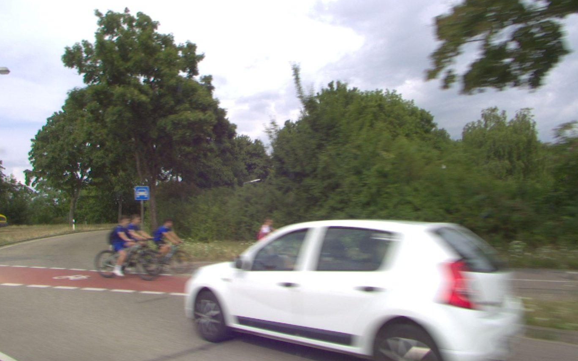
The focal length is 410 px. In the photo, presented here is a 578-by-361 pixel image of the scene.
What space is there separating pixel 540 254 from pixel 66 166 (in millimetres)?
43150

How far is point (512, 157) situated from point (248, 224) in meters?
28.6

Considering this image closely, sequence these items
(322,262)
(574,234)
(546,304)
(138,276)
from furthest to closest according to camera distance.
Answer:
(574,234)
(138,276)
(546,304)
(322,262)

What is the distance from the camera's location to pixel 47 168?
39463 mm

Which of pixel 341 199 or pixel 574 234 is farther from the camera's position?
pixel 341 199

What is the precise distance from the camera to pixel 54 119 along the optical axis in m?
45.9

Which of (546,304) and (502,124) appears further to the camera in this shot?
(502,124)

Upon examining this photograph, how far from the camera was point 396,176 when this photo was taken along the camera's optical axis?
586 inches

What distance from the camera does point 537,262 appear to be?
1159 cm

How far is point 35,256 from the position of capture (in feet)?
52.0

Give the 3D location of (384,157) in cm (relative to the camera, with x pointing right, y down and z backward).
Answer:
(311, -70, -1394)

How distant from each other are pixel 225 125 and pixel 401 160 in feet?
35.1

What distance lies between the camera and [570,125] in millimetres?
14151

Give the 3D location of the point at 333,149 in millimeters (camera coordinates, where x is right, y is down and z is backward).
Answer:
(1498, -988, -14393)

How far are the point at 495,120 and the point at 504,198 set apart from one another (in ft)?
101

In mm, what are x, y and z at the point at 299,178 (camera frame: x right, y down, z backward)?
(420, -60, -17723)

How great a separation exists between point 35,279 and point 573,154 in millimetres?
15811

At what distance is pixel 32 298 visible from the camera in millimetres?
7450

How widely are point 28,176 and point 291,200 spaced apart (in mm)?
36737

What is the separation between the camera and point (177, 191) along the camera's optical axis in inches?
1115

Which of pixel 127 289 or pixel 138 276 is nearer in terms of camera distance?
pixel 127 289

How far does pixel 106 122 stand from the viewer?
863 inches

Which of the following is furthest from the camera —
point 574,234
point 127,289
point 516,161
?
point 516,161
